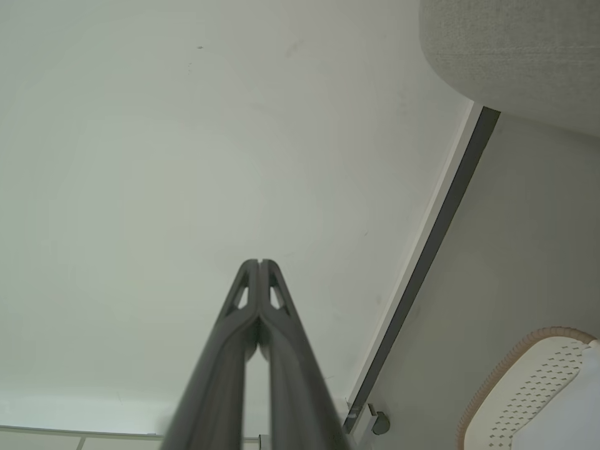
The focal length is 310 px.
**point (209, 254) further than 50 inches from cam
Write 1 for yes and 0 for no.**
0

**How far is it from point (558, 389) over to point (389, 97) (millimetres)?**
541 millimetres

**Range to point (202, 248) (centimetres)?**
70.4 centimetres

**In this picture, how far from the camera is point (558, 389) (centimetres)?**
43.4 centimetres

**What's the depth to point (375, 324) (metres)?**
0.894 metres

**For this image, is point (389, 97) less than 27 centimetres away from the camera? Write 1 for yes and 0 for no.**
0

